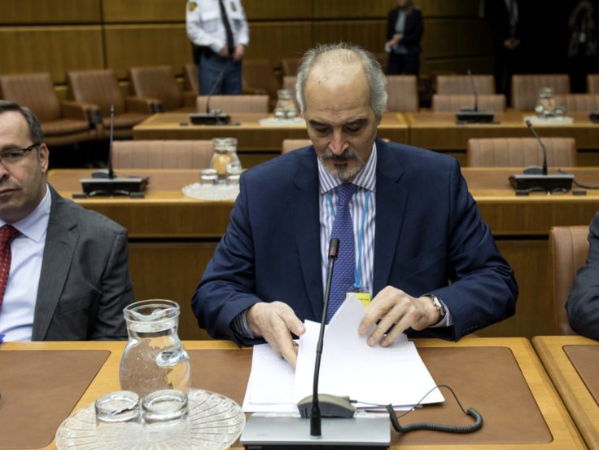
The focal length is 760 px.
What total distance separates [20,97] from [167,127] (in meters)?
2.74

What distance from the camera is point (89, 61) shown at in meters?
7.93

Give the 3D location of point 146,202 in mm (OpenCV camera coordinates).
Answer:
(-627, -92, 3185)

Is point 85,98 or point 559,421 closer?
point 559,421

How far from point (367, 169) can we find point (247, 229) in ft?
1.13

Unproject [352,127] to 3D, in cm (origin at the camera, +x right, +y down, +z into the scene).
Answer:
(13, -24, 186)

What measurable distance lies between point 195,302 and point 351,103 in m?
0.61

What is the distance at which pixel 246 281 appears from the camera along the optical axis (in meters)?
1.97

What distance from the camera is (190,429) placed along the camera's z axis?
1323mm

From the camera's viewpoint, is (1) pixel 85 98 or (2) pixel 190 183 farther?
(1) pixel 85 98

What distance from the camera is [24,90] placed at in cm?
721

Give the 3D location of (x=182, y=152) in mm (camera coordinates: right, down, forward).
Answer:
(-583, -366, 3876)

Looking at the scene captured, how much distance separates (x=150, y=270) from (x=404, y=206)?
65.5 inches

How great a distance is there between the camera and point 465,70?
1207cm

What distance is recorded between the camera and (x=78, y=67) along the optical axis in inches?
310

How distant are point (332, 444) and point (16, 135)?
4.60 feet

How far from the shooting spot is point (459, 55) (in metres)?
12.1

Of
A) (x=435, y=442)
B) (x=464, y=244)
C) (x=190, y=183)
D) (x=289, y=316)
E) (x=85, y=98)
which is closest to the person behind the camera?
(x=435, y=442)

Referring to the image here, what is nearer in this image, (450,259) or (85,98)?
(450,259)

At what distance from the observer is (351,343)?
4.93 feet

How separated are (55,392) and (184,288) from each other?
1.81 m

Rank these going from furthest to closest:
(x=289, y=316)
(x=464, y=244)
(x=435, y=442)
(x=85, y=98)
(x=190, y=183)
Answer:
(x=85, y=98) → (x=190, y=183) → (x=464, y=244) → (x=289, y=316) → (x=435, y=442)

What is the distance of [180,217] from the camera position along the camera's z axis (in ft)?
10.5
